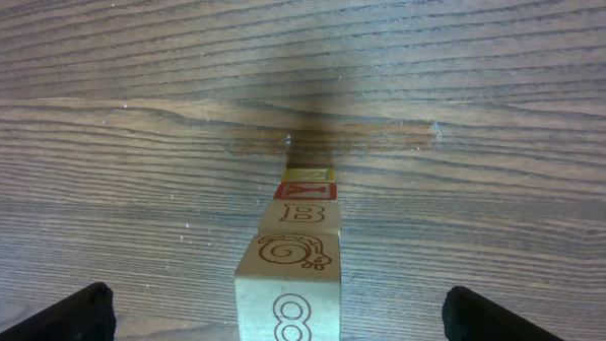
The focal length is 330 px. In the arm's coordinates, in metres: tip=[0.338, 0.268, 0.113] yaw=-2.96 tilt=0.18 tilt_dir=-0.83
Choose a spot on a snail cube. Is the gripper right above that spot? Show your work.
Snail cube: pixel (287, 274)
Spot straight below the gripper: (285, 302)
Error right in the image ≈ 0.001 m
Error up in the image ≈ 0.011 m
Image right, in the arm's axes = (cos(yaw), sin(yaw)) = (cos(-2.96), sin(-2.96)) = (-0.984, -0.181)
Image up, in the arm's axes = (-sin(yaw), cos(yaw)) = (0.181, -0.984)
Move = error right × image right + error up × image up = 0.001 × (-0.984, -0.181) + 0.011 × (0.181, -0.984) = (0.001, -0.011) m
New position = tip + move = (0.338, 0.268) + (0.001, -0.011) = (0.339, 0.257) m
Length of the move = √(0.001² + (-0.011)²) = 0.011 m
Lined up (within 0.02 m)? 0.011 < 0.02, so yes
